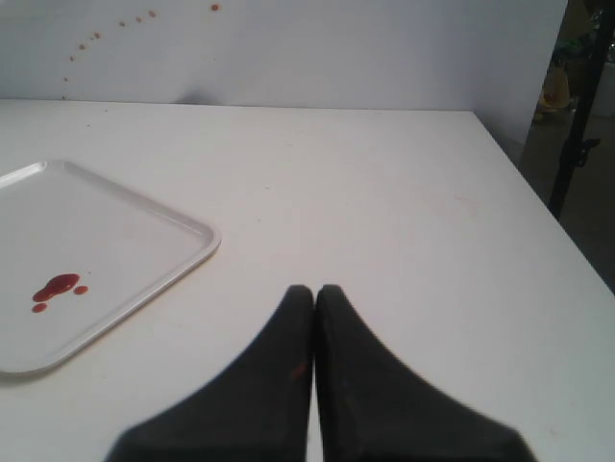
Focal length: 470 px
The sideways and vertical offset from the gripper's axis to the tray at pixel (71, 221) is 217 millimetres left and 90 millimetres down.
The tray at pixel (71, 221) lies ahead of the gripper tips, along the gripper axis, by 314 millimetres.
